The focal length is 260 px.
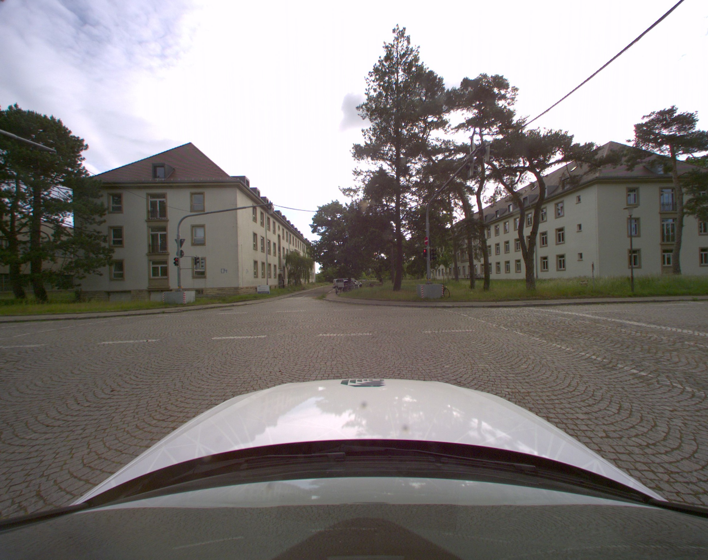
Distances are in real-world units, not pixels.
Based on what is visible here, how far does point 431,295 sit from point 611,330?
1030 cm

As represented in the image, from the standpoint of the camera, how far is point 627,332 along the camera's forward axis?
7029 mm

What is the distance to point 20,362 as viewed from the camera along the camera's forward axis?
18.8 ft

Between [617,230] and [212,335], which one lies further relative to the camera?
[617,230]

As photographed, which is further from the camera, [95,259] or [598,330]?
[95,259]

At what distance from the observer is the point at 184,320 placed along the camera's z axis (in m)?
11.4

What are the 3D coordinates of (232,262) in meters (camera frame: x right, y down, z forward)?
(-13.50, -1.69, 28.15)

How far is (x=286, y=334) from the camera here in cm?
768

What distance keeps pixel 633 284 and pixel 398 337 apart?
20.7m

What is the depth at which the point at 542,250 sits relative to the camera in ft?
127

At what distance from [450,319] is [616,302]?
11.4 metres

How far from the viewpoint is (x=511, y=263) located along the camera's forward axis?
45.9 meters

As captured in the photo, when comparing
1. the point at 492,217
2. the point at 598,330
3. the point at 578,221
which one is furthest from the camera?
the point at 492,217

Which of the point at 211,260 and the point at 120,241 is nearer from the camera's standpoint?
the point at 211,260

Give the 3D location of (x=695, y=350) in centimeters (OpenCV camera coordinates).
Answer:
(680, 144, 535)

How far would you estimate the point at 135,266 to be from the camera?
27.7m

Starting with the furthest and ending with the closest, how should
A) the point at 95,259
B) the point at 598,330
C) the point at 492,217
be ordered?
the point at 492,217
the point at 95,259
the point at 598,330

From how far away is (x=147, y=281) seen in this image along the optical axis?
27.8 meters

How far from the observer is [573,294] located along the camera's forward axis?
16.3 m

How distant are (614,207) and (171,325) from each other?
42027 millimetres

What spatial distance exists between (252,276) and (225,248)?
16.9ft

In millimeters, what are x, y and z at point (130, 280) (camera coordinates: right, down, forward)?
(-23908, 190, 27718)

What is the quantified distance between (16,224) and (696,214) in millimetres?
50421
